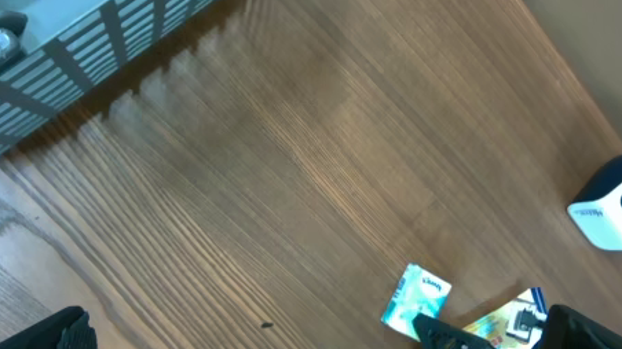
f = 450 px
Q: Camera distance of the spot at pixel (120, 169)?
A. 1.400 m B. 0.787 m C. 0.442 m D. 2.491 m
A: C. 0.442 m
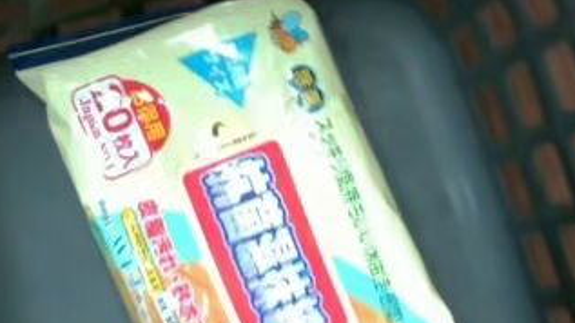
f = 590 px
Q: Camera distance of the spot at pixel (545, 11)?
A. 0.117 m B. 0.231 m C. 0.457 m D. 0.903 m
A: B. 0.231 m
